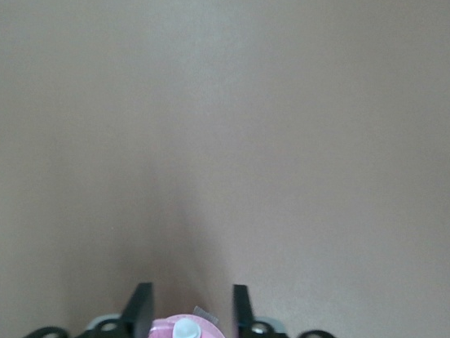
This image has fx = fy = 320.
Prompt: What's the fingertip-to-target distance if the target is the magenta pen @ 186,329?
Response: 13 mm, roughly.

